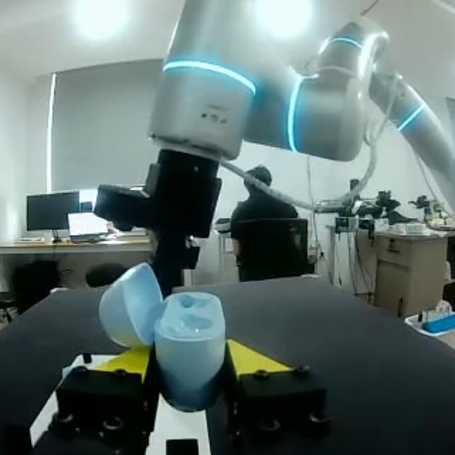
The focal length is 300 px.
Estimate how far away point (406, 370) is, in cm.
24.4
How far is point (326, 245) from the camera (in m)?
2.56
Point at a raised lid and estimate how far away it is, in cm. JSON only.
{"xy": [129, 305], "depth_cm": 10.8}
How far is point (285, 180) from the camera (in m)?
2.83
